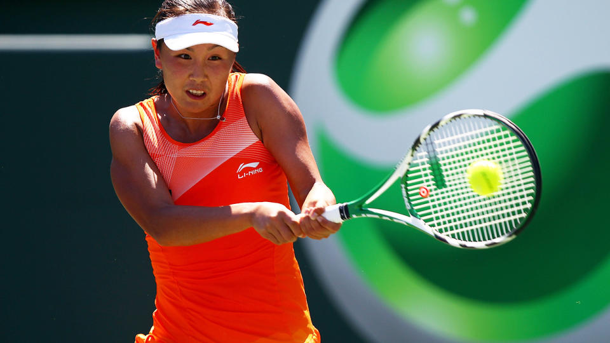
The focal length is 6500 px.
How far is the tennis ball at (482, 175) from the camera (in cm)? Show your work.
Endpoints: (484, 159), (484, 196)
Physical size ≈ 7.2 cm
Apparent size = 196 − 159 = 37 px
Distance from the camera = focal length × physical size / apparent size = 6500 × 7.2 / 37 = 1264.9 cm
